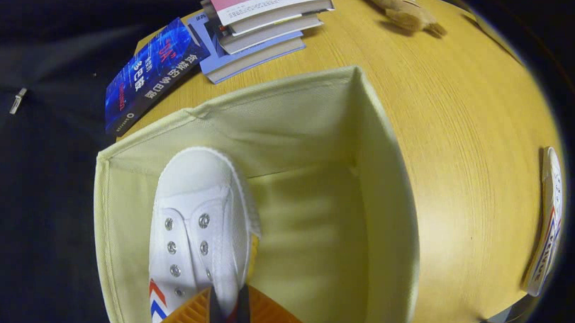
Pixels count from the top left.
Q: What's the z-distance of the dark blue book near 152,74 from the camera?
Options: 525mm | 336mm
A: 336mm
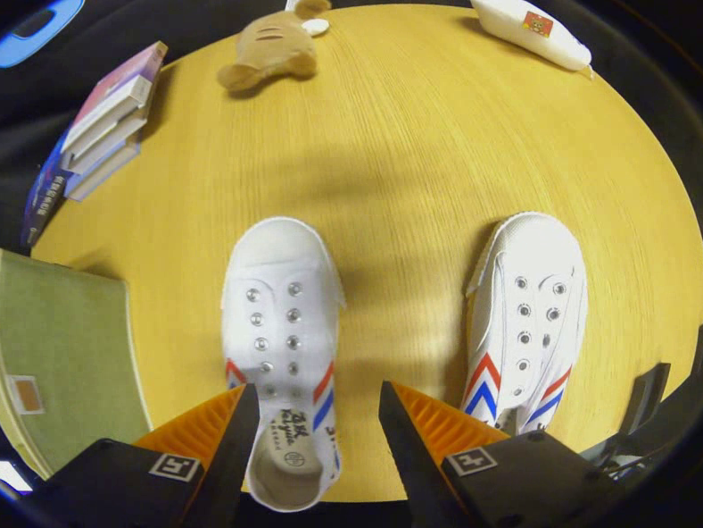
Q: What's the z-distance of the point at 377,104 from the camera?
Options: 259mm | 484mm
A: 259mm
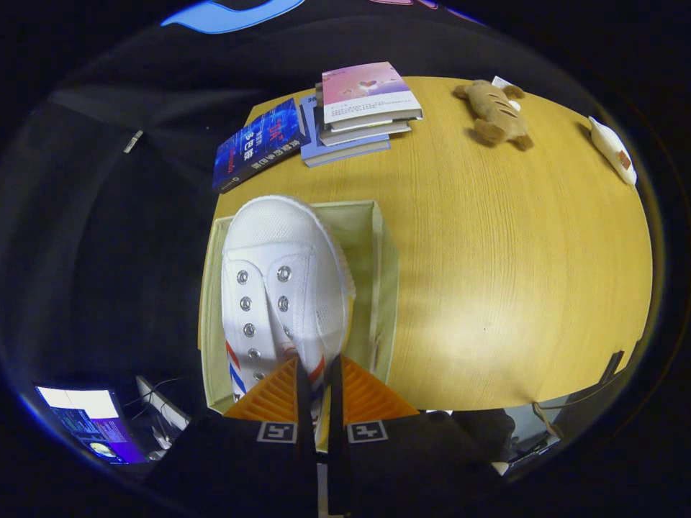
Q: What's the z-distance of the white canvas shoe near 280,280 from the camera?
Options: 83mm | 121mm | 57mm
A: 121mm
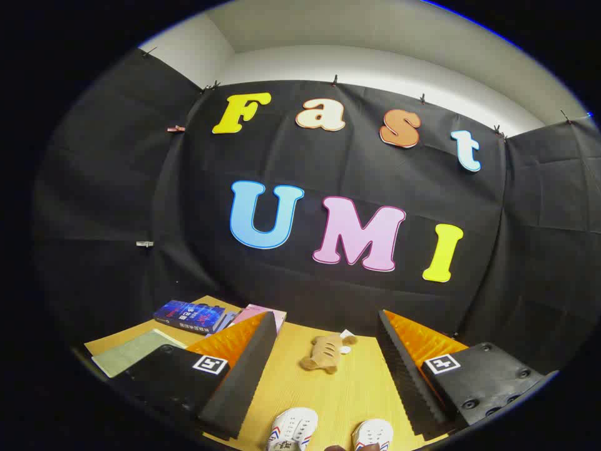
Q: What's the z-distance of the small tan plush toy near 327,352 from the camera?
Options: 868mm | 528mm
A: 528mm
